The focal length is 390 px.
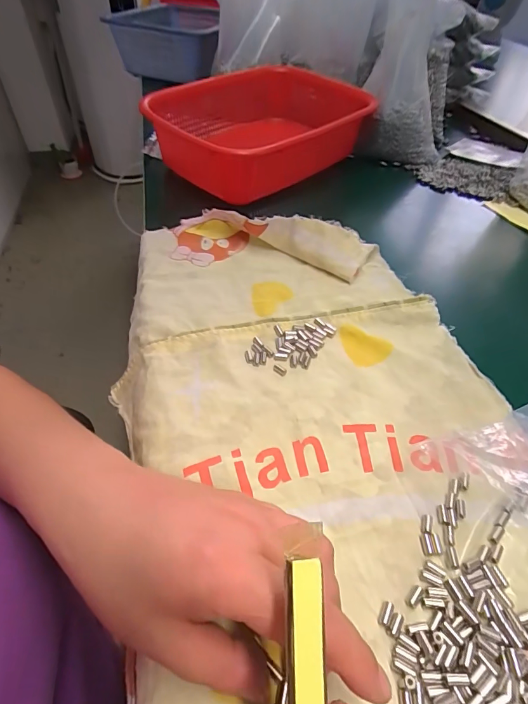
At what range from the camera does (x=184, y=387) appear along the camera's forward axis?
28.1 cm

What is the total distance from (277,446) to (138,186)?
229.2 centimetres

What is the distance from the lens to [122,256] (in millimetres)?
1734

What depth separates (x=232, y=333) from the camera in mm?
316

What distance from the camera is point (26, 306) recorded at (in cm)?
151.4

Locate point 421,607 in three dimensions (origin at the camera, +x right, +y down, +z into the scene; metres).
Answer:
(0.079, 0.128, 0.194)

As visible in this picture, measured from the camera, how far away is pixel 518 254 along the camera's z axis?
0.496 meters

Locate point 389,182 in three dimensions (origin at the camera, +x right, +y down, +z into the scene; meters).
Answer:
(0.184, -0.247, 0.564)

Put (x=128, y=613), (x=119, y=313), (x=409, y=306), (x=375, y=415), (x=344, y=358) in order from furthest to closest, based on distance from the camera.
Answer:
(x=119, y=313) → (x=409, y=306) → (x=344, y=358) → (x=375, y=415) → (x=128, y=613)

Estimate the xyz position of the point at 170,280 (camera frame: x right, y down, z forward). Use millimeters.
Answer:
(-89, -68, 367)

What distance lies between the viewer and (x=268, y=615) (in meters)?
0.137

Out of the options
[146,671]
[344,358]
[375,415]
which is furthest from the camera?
[344,358]

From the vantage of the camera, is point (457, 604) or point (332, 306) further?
point (332, 306)

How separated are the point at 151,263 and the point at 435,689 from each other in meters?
0.369

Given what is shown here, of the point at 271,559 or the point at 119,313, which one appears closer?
the point at 271,559

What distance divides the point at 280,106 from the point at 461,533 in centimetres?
63.0

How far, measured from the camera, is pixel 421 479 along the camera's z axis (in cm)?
24.0

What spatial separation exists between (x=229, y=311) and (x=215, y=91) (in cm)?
40.2

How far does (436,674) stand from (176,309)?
0.291 m

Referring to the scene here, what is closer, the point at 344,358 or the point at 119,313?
the point at 344,358

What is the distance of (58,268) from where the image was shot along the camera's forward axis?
66.63 inches

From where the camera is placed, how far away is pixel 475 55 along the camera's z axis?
0.697 metres

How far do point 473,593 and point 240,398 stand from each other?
172 millimetres
